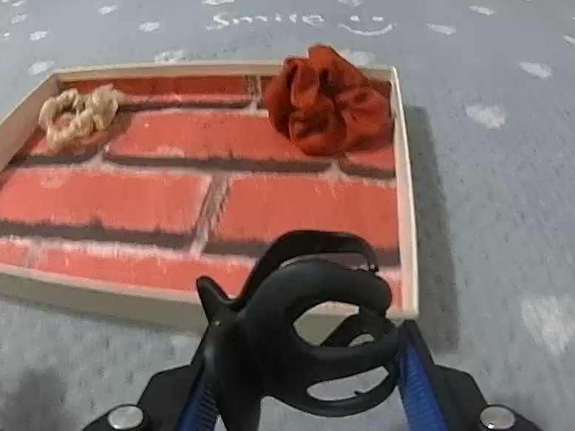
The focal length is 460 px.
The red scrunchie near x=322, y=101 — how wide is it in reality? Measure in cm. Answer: Approximately 9.5 cm
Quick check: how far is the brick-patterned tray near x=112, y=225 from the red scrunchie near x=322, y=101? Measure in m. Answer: Approximately 0.166 m
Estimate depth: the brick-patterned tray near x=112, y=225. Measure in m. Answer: Approximately 0.279 m
